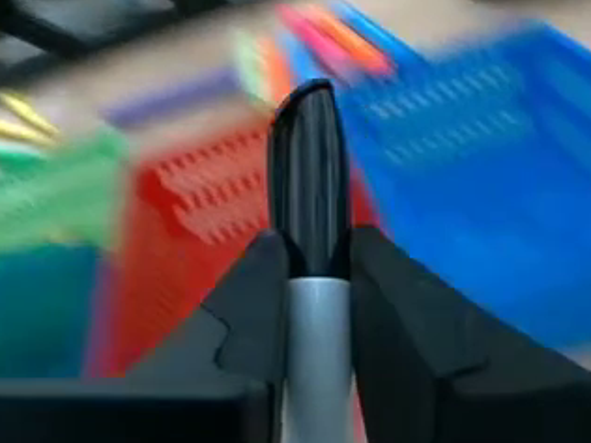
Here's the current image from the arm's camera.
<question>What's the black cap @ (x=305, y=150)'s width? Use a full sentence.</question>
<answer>The width across the black cap @ (x=305, y=150) works out to 1.3 cm.</answer>
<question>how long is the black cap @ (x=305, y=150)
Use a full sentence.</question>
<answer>The span of the black cap @ (x=305, y=150) along its longest direction is 3.3 cm.</answer>
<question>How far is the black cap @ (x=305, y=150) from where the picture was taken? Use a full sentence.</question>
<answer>From the lens, the black cap @ (x=305, y=150) is about 10.2 cm away.</answer>
